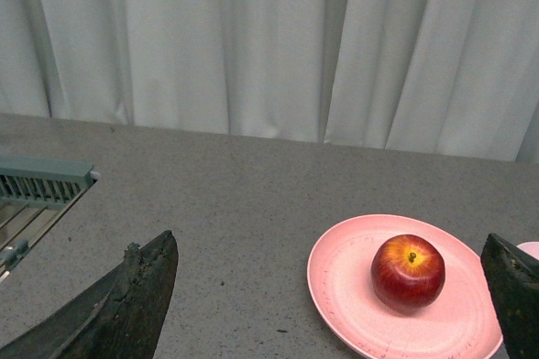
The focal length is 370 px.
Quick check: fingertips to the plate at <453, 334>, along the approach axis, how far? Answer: 17.8 centimetres
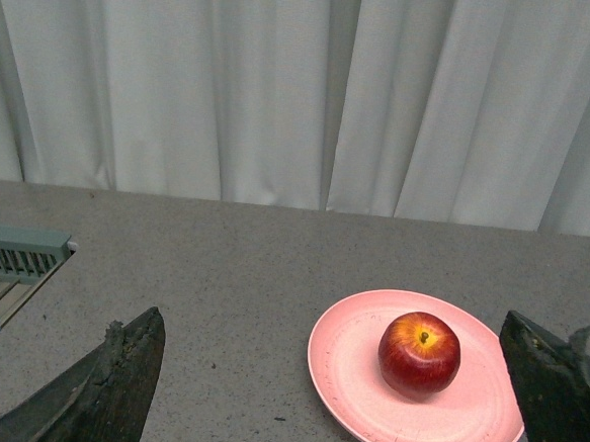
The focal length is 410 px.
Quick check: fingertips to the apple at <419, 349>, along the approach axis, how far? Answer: 20.4 centimetres
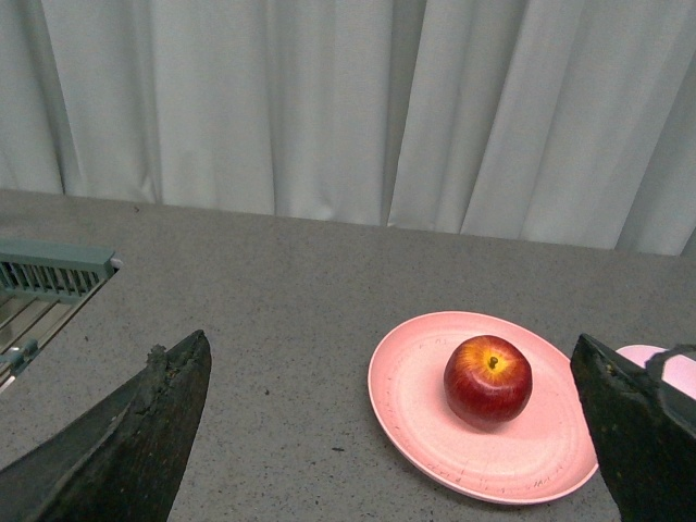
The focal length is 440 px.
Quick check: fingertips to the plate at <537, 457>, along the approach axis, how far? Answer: 17.4 centimetres
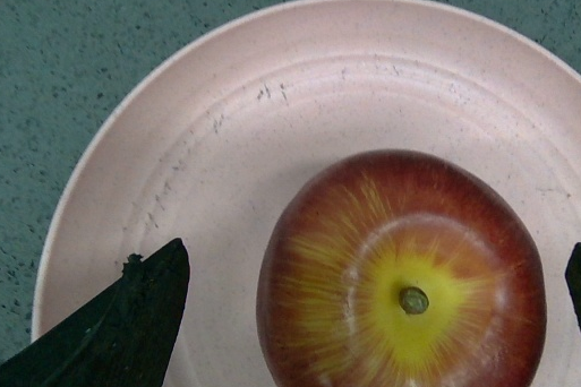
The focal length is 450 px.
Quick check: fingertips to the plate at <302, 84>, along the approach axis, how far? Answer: 10.4 centimetres
